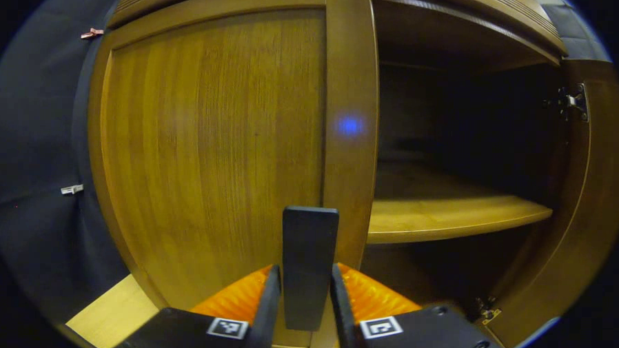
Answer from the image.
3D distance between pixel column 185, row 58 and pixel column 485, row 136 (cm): 45.8
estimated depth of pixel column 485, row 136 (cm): 30.6
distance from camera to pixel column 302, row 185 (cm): 15.5
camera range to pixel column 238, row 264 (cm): 18.1
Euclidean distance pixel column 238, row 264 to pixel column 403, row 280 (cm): 40.6
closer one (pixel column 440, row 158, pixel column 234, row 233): pixel column 234, row 233
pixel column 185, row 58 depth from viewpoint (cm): 12.9
